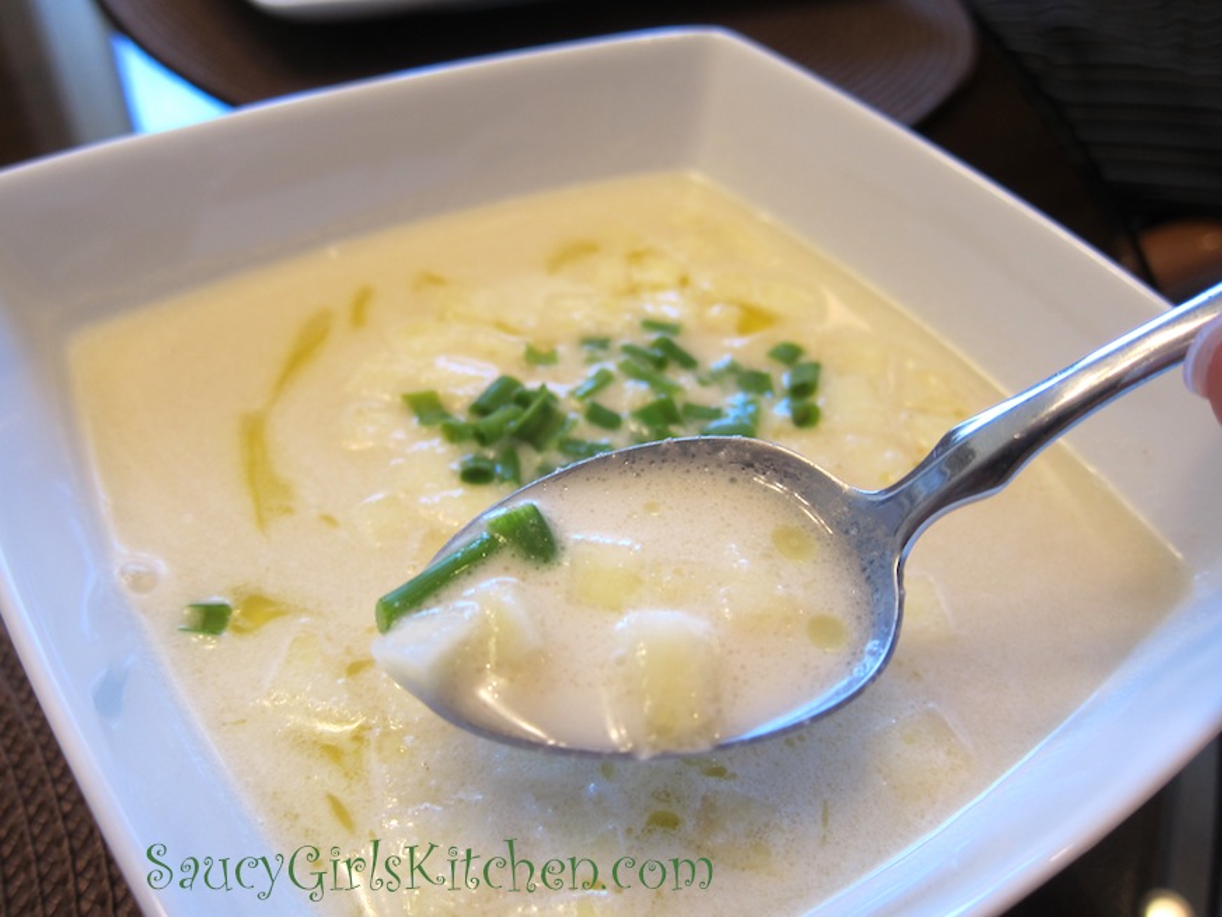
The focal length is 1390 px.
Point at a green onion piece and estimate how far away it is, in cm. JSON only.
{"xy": [433, 579], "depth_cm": 16.8}
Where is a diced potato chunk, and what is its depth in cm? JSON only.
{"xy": [461, 641], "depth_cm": 16.1}
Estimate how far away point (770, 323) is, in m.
0.24
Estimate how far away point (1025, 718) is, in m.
0.18
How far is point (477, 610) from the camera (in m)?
0.16
